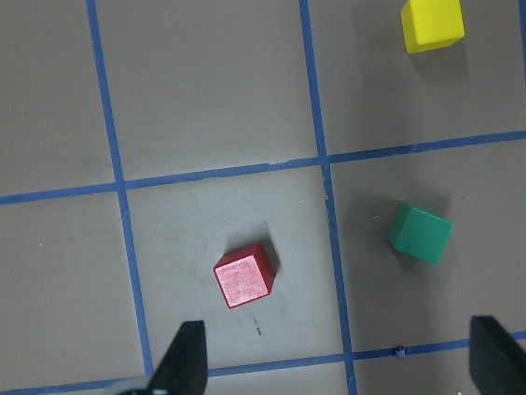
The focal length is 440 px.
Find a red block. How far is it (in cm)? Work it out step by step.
Position in the image: (243, 273)
Endpoints: (219, 284), (269, 266)
Apparent size = √((269 − 219)² + (284 − 266)²) = 53 px
Physical size ≈ 6.0 cm
Distance = focal length × physical size / apparent size = 440 × 6.0 / 53 = 49.8 cm
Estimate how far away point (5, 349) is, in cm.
53.2
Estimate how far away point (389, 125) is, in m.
0.50
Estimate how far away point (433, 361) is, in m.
0.53
